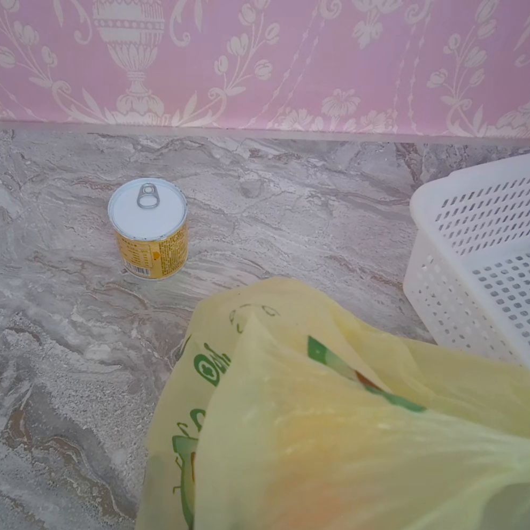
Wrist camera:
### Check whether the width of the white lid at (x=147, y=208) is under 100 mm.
yes

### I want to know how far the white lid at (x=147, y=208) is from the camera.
about 34.6 cm

